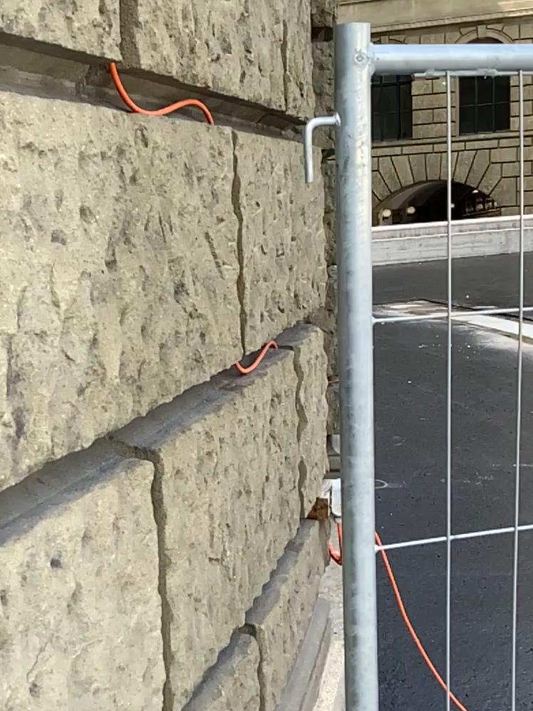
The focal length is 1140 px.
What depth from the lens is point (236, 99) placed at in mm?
2298

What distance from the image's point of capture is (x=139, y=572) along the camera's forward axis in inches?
66.5

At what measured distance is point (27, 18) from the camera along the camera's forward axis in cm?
133

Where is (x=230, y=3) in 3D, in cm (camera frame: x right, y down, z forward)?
(-7, -70, 229)

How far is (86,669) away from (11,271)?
1.80ft

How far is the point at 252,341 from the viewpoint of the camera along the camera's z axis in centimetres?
242

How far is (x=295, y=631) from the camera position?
2.80 m

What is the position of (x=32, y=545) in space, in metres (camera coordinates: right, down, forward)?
(-0.28, 0.23, 1.34)

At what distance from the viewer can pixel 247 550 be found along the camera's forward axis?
233cm

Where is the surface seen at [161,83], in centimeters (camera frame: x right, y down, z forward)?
(-17, -44, 185)

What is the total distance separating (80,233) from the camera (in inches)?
58.3

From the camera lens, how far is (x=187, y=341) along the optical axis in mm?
1945

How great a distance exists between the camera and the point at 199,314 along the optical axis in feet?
6.59
